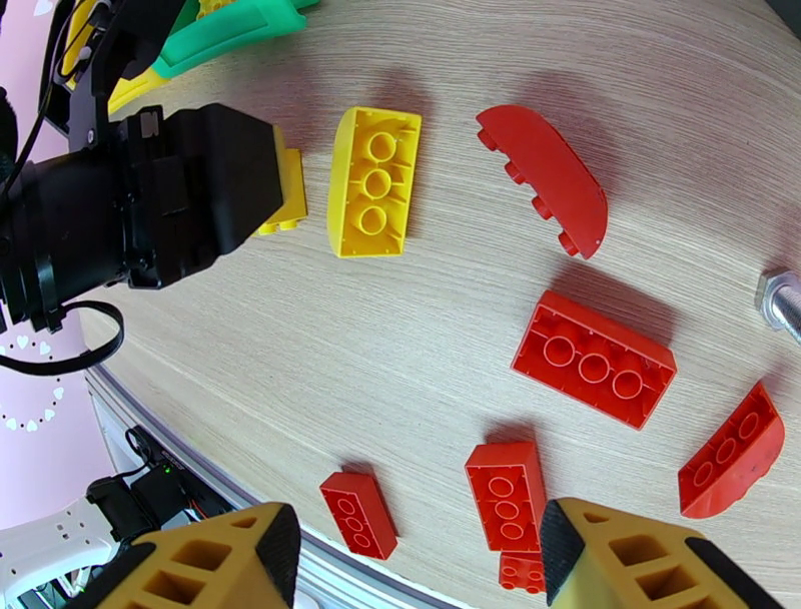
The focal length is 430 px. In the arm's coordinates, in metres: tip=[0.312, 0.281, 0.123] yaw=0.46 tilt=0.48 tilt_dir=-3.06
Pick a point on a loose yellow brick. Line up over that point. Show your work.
Loose yellow brick: at (371, 180)
Spot straight below the gripper: (518, 375)
Offset right in the picture ~ -0.066 m
Offset up in the picture ~ 0.077 m
Picture right, in the arm's axes = (cos(yaw), sin(yaw)) = (cos(0.46), sin(0.46)) = (0.896, 0.444)
Picture up, in the arm's axes = (-sin(yaw), cos(yaw)) = (-0.444, 0.896)
Move = offset right * picture right + offset up * picture up = -0.066 * (0.896, 0.444) + 0.077 * (-0.444, 0.896) = (-0.093, 0.040) m
New position = tip + move = (0.312, 0.281) + (-0.093, 0.040) = (0.219, 0.321) m
Distance to move = sqrt((-0.093)**2 + 0.040**2) = 0.101 m
Lined up already (within 0.02 m)? 0.101 >= 0.02, so no
